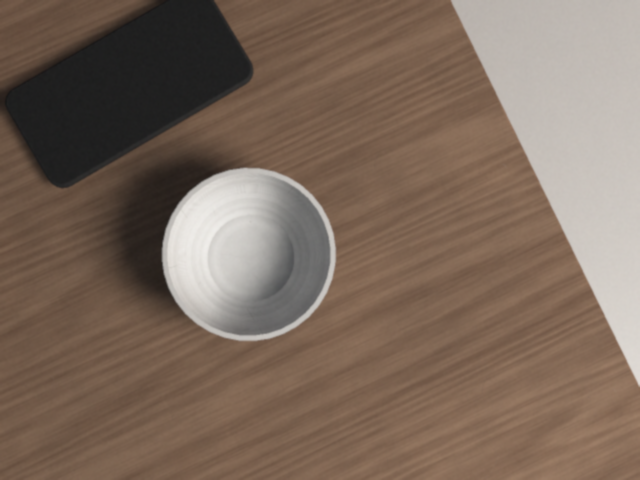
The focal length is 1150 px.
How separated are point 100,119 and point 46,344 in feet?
0.478

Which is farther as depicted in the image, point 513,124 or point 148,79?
point 513,124

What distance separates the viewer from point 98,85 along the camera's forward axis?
726 millimetres

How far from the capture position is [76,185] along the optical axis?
0.729 meters

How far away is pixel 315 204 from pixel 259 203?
0.151 ft

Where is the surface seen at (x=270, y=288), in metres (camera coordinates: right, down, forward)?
(-0.031, 0.031, 0.723)

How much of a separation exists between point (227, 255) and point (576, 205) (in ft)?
3.502

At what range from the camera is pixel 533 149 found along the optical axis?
1.701 metres

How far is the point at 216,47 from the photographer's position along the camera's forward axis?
2.397 ft

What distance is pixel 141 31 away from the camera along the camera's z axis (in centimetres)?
73.0

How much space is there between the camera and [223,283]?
2.369 ft

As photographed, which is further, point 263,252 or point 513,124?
point 513,124

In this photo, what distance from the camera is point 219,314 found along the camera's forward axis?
0.707m

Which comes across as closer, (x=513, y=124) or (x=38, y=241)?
(x=38, y=241)

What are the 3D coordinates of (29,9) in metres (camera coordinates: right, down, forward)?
(-0.187, -0.148, 0.737)

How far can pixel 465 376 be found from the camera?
28.59 inches

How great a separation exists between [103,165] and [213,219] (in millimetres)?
78

